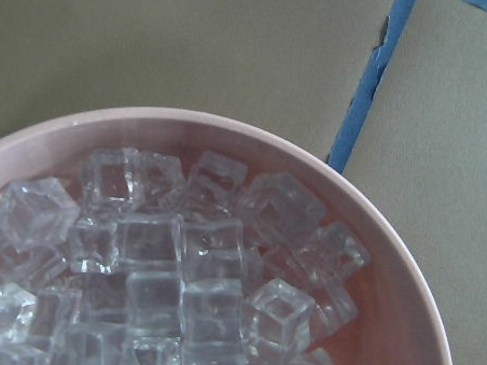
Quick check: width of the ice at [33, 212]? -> Roughly 2.8 cm.
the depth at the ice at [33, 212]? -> Roughly 19.3 cm.
